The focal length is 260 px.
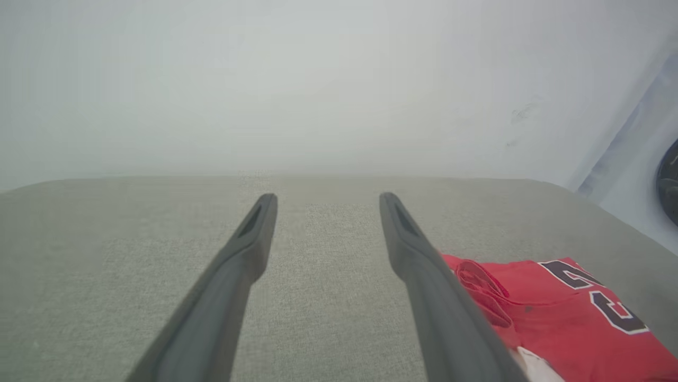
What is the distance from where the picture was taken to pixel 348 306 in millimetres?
239

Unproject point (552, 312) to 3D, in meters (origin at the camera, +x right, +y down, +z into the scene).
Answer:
(0.172, 0.104, 0.200)

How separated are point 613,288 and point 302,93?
58.6cm

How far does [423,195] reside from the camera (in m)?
0.446

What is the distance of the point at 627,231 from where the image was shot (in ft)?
1.418

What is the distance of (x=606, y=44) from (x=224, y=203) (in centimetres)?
110.1

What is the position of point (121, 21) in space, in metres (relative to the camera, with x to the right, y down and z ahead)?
(-0.358, -0.266, 0.410)

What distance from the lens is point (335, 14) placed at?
49.1 cm

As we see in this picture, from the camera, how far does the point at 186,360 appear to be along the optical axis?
50 mm

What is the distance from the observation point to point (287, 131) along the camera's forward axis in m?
0.587

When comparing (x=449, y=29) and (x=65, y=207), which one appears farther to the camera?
(x=449, y=29)

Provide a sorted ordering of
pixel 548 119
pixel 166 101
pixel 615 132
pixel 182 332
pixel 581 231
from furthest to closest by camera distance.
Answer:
pixel 615 132 > pixel 548 119 > pixel 166 101 > pixel 581 231 > pixel 182 332

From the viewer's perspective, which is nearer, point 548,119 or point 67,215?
point 67,215

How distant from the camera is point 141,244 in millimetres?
265

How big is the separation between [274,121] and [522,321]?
0.524 m

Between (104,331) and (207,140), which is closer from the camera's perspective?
(104,331)

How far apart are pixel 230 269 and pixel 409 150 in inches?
27.19

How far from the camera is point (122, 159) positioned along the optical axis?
52.2 cm

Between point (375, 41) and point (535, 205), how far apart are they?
0.447 meters

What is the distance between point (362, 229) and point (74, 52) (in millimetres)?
556

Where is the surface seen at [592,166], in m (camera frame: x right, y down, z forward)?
(1.083, -0.069, 1.059)

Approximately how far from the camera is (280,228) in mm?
318

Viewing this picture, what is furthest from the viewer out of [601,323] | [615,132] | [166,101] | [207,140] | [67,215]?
[615,132]
